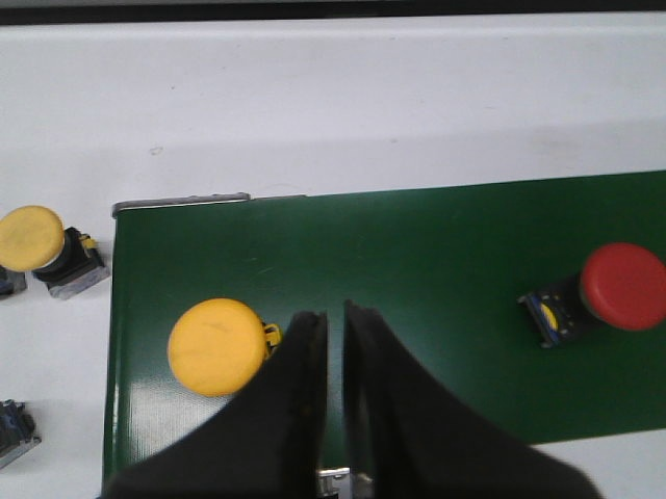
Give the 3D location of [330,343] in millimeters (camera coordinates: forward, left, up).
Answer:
(95, 1, -21)

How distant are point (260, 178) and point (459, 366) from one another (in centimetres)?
19.5

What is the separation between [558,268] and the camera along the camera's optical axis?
0.299 m

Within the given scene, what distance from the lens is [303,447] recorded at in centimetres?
6.4

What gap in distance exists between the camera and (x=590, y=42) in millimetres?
437

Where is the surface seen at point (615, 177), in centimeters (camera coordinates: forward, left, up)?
(32.0, -17.4, 3.2)

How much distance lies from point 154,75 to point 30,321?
0.659ft

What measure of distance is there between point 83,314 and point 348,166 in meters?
0.210

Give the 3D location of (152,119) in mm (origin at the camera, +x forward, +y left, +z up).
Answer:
(392, 138, 83)

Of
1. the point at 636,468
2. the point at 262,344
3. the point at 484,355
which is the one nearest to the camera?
the point at 262,344

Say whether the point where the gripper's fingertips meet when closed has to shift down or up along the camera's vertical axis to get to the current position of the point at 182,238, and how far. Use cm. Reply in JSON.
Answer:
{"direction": "up", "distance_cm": 2.7}

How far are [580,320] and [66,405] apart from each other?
308mm

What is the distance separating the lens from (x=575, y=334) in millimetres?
275

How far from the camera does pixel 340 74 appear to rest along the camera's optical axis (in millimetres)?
414

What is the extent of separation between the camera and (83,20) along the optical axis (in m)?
0.419

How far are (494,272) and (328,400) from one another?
0.229 m

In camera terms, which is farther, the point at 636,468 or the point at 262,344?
the point at 636,468

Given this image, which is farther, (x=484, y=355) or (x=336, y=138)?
(x=336, y=138)

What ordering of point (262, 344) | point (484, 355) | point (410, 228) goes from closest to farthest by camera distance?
point (262, 344)
point (484, 355)
point (410, 228)

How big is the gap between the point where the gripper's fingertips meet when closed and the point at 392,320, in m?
0.173

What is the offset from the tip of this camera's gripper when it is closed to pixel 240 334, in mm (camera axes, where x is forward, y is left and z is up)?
(113, 41, -14)

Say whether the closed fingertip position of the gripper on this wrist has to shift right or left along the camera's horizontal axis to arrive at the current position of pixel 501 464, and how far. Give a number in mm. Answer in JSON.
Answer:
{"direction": "right", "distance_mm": 19}

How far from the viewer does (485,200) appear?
1.019 ft

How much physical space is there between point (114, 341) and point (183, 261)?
5.4 centimetres

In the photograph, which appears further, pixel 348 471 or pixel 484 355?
pixel 484 355

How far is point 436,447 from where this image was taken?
61 mm

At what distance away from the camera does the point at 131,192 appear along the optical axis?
37.1cm
